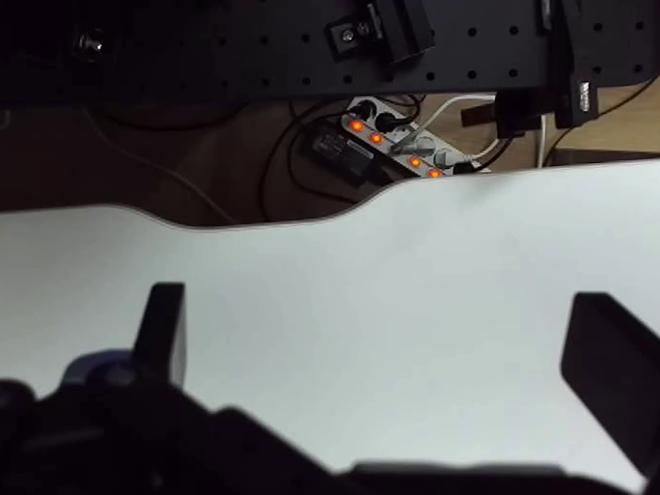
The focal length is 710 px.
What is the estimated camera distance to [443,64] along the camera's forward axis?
22.86 inches

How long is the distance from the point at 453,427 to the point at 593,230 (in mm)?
219

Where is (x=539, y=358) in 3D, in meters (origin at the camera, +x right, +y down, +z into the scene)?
(0.189, 0.101, 0.678)

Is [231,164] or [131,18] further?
[231,164]

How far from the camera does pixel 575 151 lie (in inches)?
55.64

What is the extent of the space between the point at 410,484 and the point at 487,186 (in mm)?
570

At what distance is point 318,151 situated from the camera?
4.666 ft

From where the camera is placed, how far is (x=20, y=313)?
613 millimetres

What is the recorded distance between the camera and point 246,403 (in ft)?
2.136

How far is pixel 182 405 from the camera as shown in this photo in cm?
10.4

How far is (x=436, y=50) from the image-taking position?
0.578 meters

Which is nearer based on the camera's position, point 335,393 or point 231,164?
point 335,393

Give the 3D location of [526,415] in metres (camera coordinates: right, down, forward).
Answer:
(0.179, 0.155, 0.685)

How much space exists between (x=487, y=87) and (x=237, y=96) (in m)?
0.202

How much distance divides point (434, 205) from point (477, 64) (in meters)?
0.127

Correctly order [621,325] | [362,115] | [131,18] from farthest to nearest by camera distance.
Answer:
[362,115]
[131,18]
[621,325]

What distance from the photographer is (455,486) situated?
97 mm

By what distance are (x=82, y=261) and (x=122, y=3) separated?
0.226 m

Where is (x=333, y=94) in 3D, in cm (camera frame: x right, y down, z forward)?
(0.2, -12.5, 57.6)

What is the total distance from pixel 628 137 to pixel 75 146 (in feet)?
3.661

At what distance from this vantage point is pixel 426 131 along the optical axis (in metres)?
1.378

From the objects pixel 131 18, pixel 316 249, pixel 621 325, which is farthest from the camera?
pixel 316 249

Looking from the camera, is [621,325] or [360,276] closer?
[621,325]
